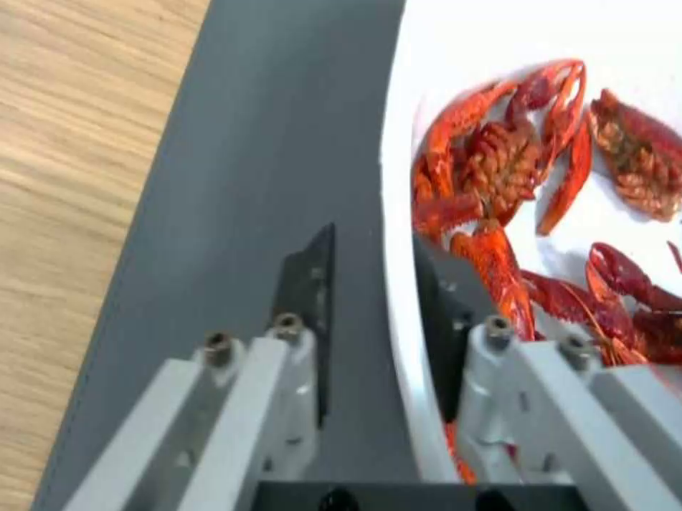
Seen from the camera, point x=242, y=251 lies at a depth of 0.17 m.
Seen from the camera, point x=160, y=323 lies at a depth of 0.15 m.
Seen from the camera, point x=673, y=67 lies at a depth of 0.17 m.
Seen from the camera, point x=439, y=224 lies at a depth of 0.15 m.
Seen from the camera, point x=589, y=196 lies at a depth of 0.18 m.
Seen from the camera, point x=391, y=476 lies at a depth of 0.15 m.
